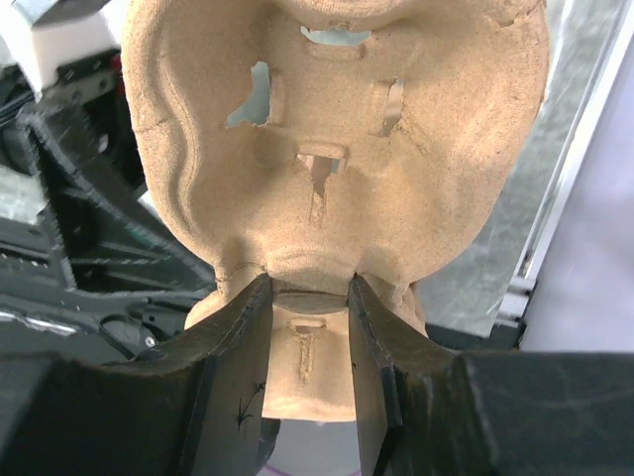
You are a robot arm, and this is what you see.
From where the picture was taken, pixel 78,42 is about 18 centimeters away.
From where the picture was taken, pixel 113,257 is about 20 centimeters away.
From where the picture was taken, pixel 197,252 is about 13 centimeters away.
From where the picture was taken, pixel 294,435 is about 42 centimeters away.
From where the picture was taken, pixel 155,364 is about 7 centimeters away.
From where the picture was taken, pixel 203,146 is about 11 centimeters away.
